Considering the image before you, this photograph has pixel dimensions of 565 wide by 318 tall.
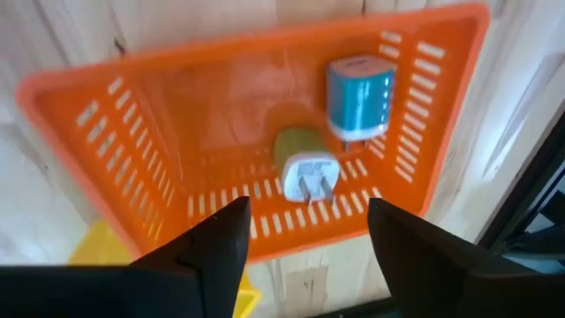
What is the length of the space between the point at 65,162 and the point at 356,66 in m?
0.127

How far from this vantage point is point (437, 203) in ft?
0.854

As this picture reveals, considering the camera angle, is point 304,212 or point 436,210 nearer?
point 304,212

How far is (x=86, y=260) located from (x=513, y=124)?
0.304 metres

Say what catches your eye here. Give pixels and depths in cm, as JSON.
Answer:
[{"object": "blue charger", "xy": [361, 97], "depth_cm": 13.6}, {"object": "green plug", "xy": [304, 163], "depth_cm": 14.4}]

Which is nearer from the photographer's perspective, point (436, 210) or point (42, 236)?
point (42, 236)

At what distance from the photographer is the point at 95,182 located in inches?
4.11

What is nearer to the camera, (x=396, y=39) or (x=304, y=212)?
(x=396, y=39)

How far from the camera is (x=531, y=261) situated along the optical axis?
294mm

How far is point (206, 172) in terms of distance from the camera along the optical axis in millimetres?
178

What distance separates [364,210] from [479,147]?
0.131 m

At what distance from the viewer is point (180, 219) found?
169mm

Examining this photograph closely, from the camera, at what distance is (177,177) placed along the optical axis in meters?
0.176

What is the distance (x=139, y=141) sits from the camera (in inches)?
5.48

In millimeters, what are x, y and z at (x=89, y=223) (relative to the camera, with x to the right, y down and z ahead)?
(-126, 41, 185)

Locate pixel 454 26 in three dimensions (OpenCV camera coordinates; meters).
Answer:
(0.065, -0.050, 0.107)

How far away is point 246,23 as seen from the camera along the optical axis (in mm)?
135

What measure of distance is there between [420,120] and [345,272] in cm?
20.9
